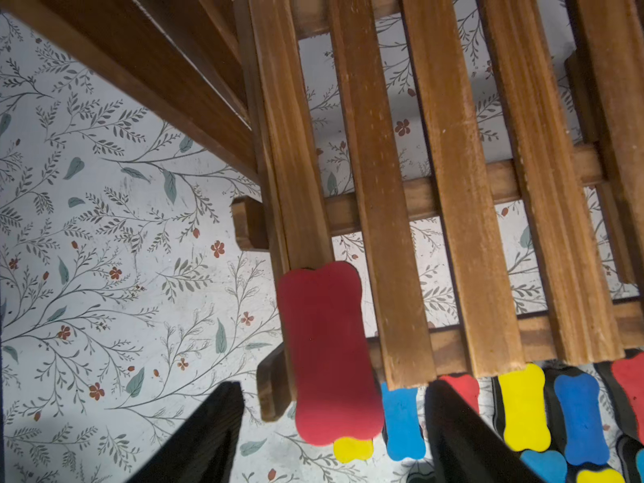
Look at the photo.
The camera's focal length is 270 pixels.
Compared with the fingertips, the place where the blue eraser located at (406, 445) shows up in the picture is lower.
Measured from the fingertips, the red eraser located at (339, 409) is 1.8 cm away.
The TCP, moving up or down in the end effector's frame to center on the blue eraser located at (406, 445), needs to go 18.2 cm down.
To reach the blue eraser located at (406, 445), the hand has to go right.
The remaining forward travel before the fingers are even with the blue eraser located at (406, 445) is 8.1 cm.
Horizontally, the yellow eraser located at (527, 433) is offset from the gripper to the right.
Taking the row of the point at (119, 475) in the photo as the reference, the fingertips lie above it.
